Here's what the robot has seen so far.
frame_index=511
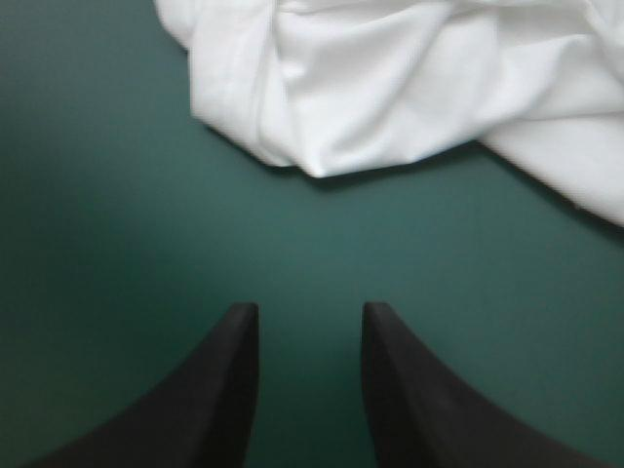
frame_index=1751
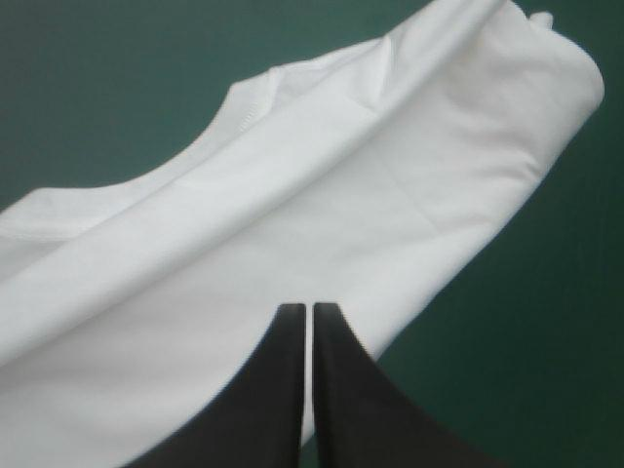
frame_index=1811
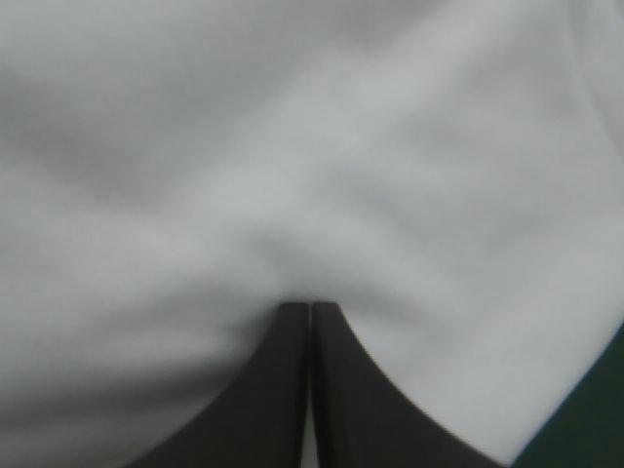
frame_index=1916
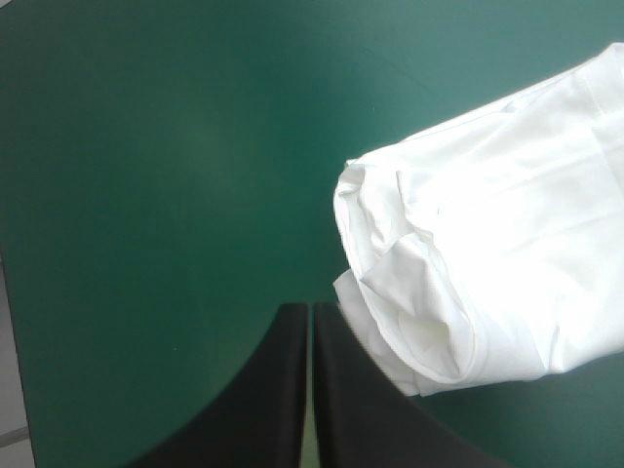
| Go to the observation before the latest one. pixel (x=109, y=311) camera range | 3.9 in |
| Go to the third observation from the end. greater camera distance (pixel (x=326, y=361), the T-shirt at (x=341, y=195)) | The T-shirt at (x=341, y=195) |
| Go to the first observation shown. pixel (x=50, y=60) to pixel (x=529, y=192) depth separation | 2.9 in |
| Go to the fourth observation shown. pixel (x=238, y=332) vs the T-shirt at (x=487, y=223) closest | The T-shirt at (x=487, y=223) |
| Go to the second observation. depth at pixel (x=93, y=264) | 9.1 in |
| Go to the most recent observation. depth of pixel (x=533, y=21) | 13.7 in |
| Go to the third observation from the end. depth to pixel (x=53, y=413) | 8.6 in |
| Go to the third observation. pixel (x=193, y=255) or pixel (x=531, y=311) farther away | Pixel (x=531, y=311) |
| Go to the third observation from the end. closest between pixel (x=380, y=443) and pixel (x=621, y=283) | Pixel (x=380, y=443) |
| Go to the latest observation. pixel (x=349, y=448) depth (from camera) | 2.4 in |
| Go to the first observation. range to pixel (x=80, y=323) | 10.5 in |
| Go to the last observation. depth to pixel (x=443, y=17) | 14.6 in |
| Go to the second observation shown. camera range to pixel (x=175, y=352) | 9.4 in |
